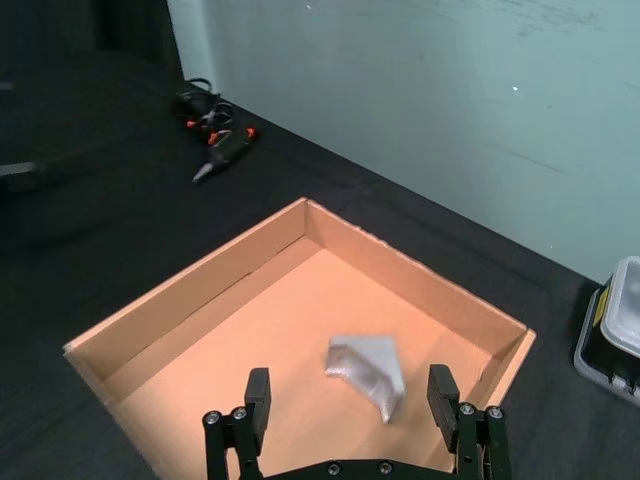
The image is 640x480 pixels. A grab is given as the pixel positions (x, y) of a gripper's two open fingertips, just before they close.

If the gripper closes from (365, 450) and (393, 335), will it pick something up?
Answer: Yes

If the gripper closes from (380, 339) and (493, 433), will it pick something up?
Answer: No

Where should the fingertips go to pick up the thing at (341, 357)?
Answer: [[317, 338], [423, 429]]

